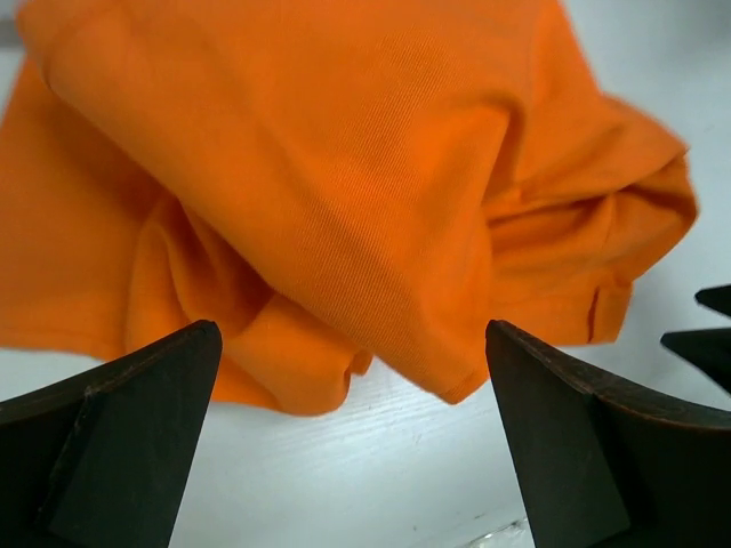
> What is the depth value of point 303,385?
22.7 cm.
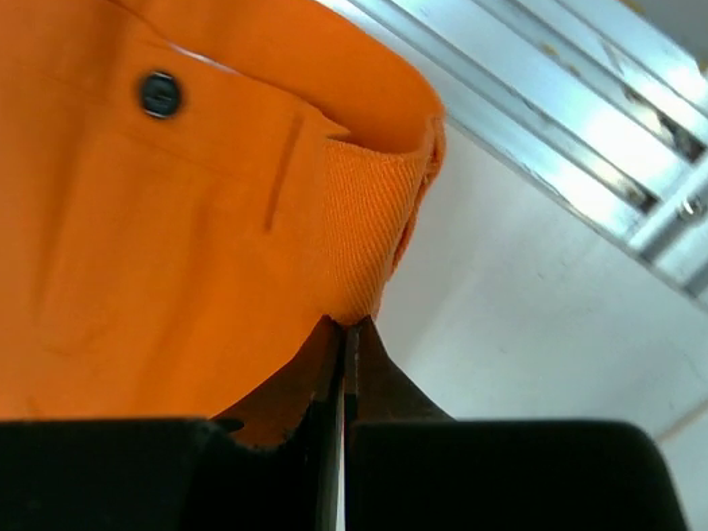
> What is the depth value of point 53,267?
26.7 cm.
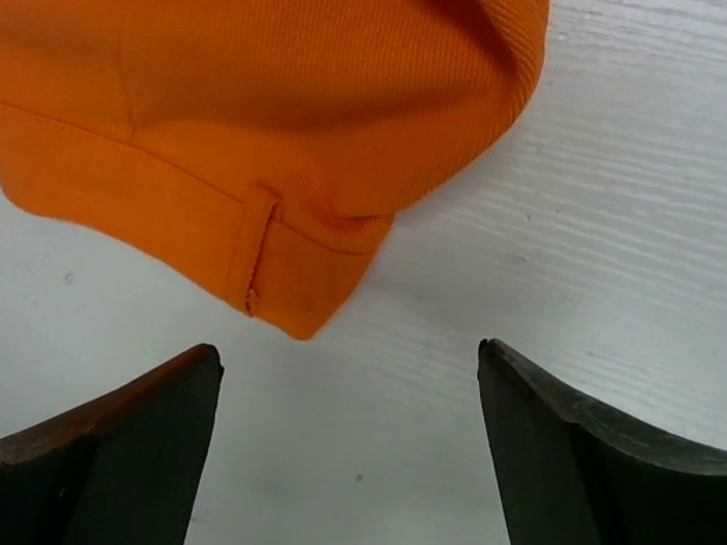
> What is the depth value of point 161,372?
11.9 cm.
